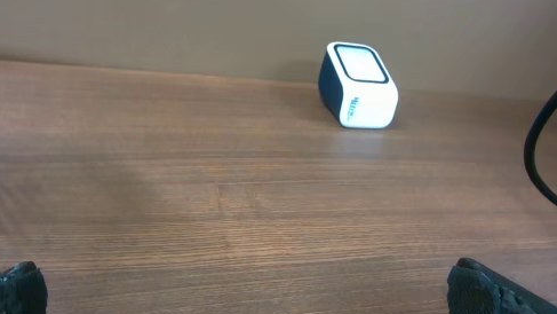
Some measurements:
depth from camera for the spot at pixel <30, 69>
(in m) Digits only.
0.500
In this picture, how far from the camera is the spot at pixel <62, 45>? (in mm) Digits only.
524
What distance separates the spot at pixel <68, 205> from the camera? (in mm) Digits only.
313
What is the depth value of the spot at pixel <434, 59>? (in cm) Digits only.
69.0
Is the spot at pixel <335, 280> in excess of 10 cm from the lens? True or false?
True.
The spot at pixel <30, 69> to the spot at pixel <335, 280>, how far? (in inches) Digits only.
19.5
